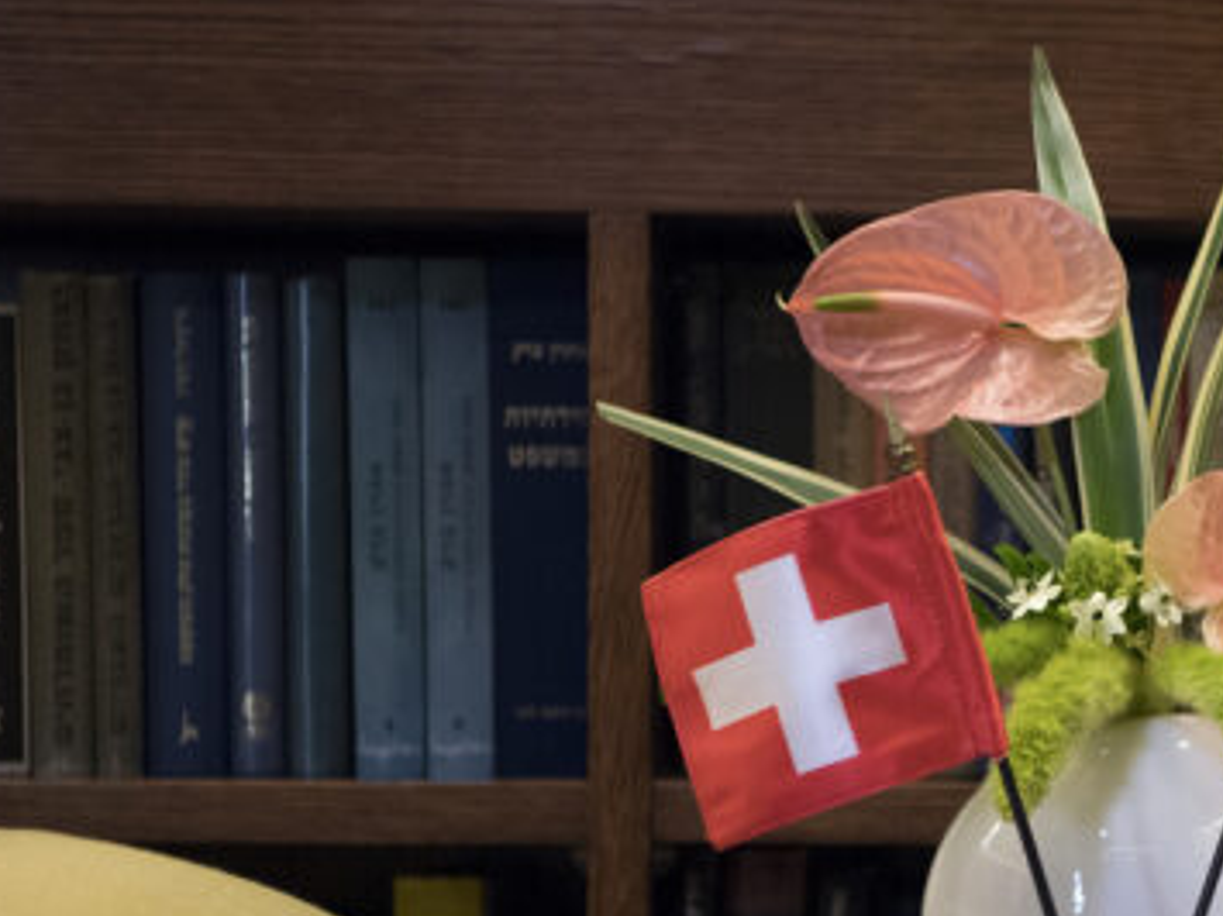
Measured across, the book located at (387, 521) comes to 0.03 meters.
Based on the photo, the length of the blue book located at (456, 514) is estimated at 0.25 meters.
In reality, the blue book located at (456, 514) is 0.03 meters wide.
